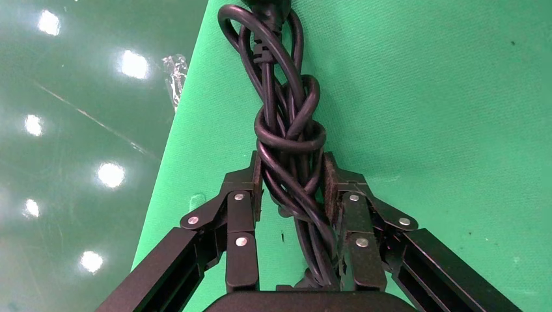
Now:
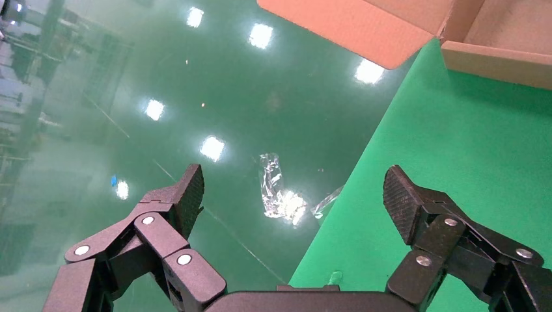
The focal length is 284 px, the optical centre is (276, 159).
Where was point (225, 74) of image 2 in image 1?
out of view
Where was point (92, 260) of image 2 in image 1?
on the gripper
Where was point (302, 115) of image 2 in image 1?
out of view
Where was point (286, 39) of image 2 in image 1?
out of view
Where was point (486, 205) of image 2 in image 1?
[394, 60]
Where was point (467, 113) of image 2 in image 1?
out of view
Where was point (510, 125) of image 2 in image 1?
out of view
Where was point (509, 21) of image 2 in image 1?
out of view
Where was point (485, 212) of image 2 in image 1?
[391, 74]
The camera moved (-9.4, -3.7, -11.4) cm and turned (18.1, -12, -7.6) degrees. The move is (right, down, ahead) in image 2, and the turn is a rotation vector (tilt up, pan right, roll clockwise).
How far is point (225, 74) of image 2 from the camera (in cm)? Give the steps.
In image 1: out of view, so can't triangulate
Depth by eye: about 50.2 cm
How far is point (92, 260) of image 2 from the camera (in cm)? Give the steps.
In image 1: it moves with the camera, so can't triangulate
Depth by eye: about 8.6 cm
